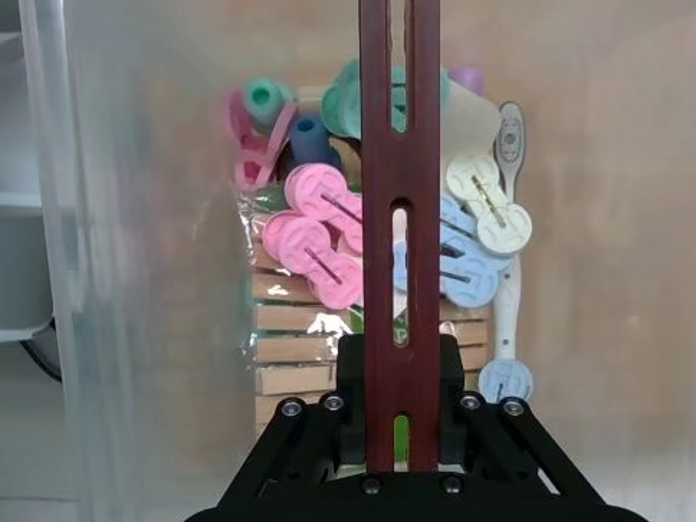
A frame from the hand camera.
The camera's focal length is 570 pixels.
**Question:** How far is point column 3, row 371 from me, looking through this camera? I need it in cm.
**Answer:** 90.0

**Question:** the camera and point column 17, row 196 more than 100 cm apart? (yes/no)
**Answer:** No.

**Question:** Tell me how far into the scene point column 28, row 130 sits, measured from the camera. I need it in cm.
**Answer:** 48.5

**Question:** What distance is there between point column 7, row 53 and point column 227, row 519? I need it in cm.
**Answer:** 48.6

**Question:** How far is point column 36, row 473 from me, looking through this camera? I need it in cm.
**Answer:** 92.3

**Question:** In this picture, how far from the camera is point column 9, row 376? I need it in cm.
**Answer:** 90.1

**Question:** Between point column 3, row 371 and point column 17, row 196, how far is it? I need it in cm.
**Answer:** 53.9

